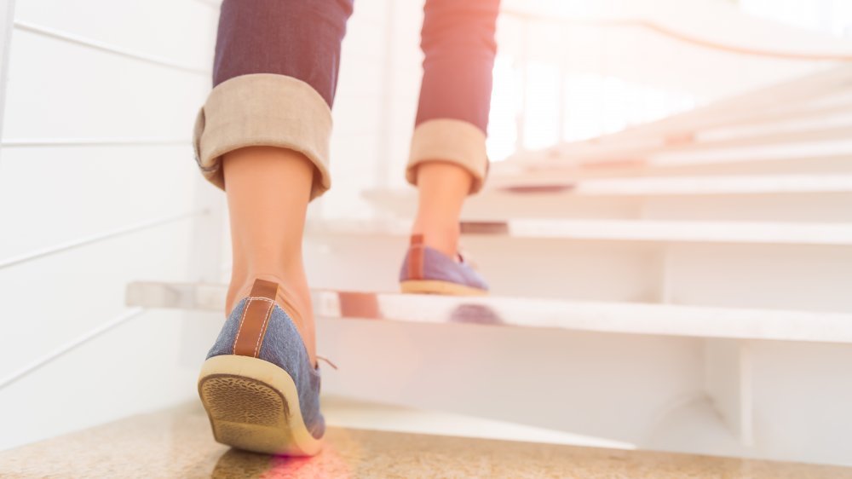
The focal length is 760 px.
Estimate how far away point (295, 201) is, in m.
0.71
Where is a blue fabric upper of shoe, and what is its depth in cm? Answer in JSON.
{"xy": [282, 357], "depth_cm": 66.5}
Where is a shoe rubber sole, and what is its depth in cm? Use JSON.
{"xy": [254, 406], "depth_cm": 66.8}
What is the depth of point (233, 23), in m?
0.69
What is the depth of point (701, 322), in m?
0.87
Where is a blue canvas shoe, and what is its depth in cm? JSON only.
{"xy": [261, 380], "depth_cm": 63.9}
